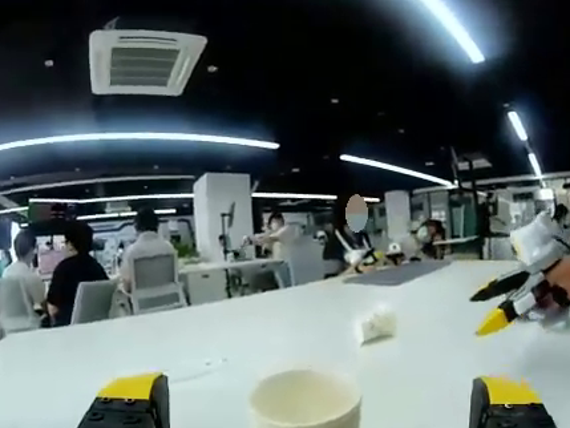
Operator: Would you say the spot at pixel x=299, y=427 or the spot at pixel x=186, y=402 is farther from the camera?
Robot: The spot at pixel x=186, y=402
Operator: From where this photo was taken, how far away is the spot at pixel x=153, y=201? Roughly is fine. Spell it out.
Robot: Six hundred thirteen centimetres
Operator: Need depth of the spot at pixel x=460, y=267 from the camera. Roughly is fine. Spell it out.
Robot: One hundred twenty-eight centimetres
